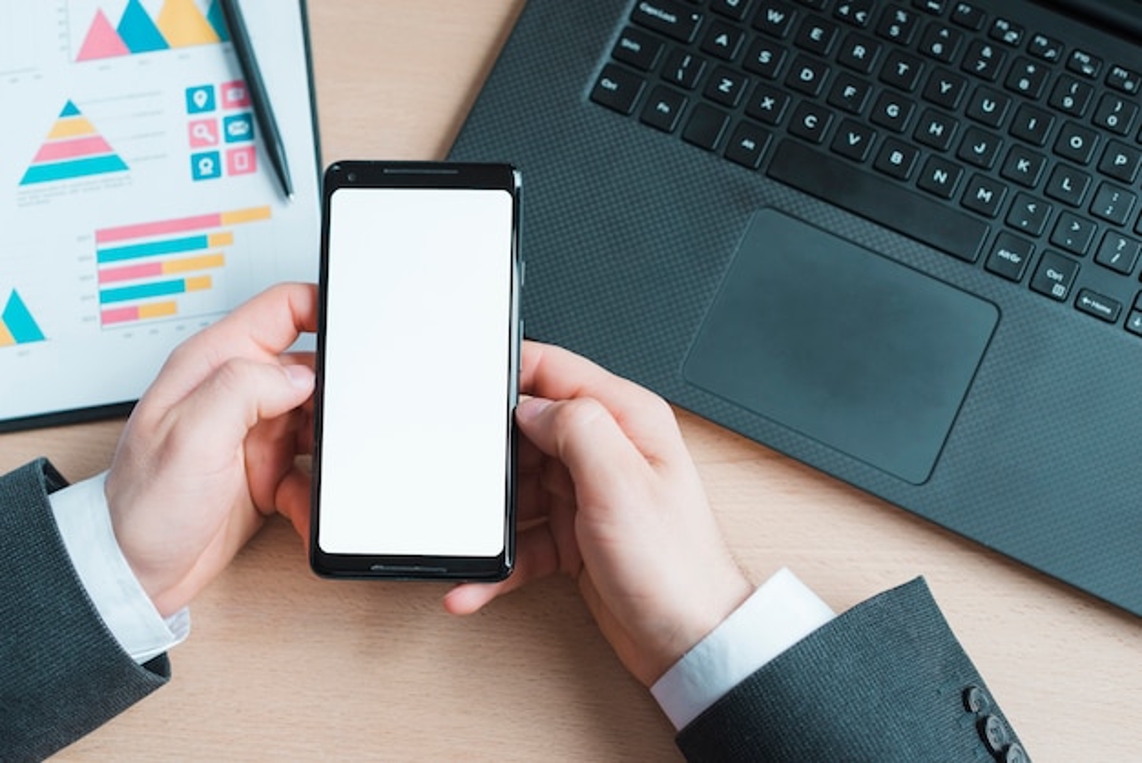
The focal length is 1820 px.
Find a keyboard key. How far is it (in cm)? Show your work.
Pixel: (878, 199)
Opposite edges: (774, 156), (982, 245)
Size in pixels = √((982 − 774)² + (245 − 156)²) = 226 px
Real size ≈ 9.2 cm
Distance = focal length × real size ÷ size in pixels = 1820 × 9.2 ÷ 226 = 74.1 cm
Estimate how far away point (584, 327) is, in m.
0.73
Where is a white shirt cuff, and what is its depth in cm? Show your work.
Pixel: (112, 574)
Opposite edges: (64, 488), (157, 654)
Size in pixels = √((157 − 64)² + (654 − 488)²) = 190 px
Real size ≈ 7.2 cm
Distance = focal length × real size ÷ size in pixels = 1820 × 7.2 ÷ 190 = 69.0 cm
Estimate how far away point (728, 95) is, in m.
0.74
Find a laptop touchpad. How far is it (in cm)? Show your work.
Pixel: (840, 345)
Opposite edges: (719, 291), (960, 397)
Size in pixels = √((960 − 719)² + (397 − 291)²) = 263 px
Real size ≈ 10.5 cm
Distance = focal length × real size ÷ size in pixels = 1820 × 10.5 ÷ 263 = 72.7 cm
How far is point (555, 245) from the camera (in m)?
0.74
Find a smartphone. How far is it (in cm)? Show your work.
Pixel: (416, 373)
Opposite edges: (409, 577), (424, 165)
Size in pixels = √((424 − 409)² + (577 − 165)²) = 412 px
Real size ≈ 15.5 cm
Distance = focal length × real size ÷ size in pixels = 1820 × 15.5 ÷ 412 = 68.5 cm
